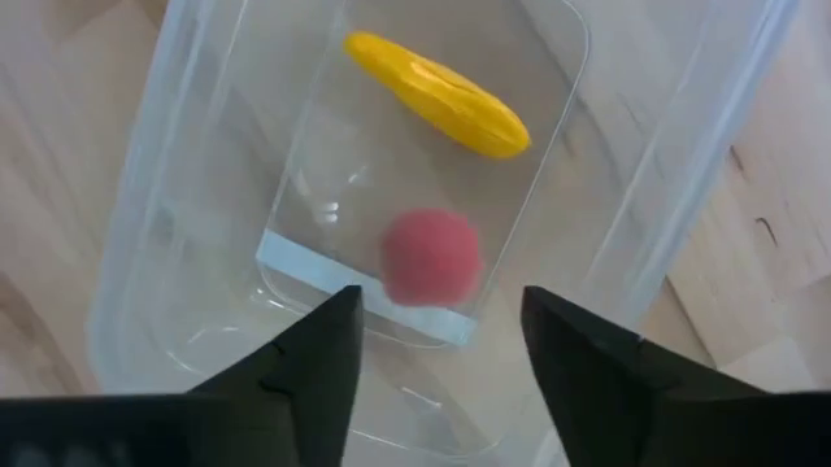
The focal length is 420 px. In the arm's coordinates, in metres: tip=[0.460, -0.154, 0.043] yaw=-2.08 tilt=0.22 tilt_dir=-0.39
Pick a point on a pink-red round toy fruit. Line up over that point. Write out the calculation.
Pink-red round toy fruit: at (431, 261)
Where the gripper would land: (446, 264)
Offset right in the picture ≈ -0.005 m
Offset up in the picture ≈ 0.002 m
Picture right, in the arm's axes = (cos(yaw), sin(yaw)) = (cos(-2.08), sin(-2.08)) = (-0.487, -0.873)
Picture up, in the arm's axes = (-sin(yaw), cos(yaw)) = (0.873, -0.487)
Move = offset right · picture right + offset up · picture up = -0.005 · (-0.487, -0.873) + 0.002 · (0.873, -0.487) = (0.004, 0.003) m
Goal = tip + move = (0.460, -0.154) + (0.004, 0.003) = (0.464, -0.151) m
Length of the move = √(0.004² + 0.003²) = 0.005 m
Lined up before moving (within 0.02 m)? 0.005 < 0.02, so yes
